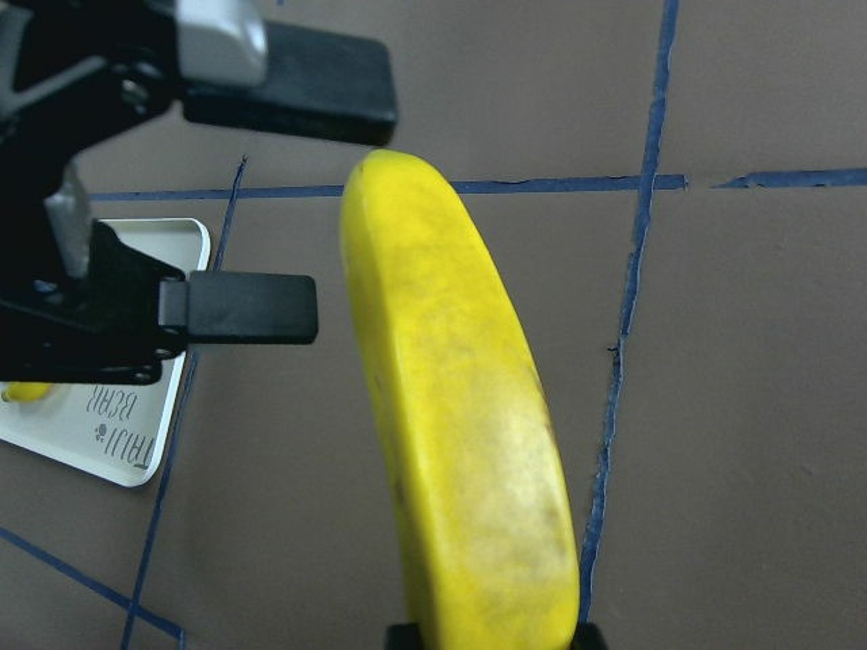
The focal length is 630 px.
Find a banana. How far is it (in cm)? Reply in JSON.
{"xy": [480, 500], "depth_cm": 13.1}
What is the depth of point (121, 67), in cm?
15.0
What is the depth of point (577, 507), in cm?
38.9
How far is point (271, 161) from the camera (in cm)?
60.4
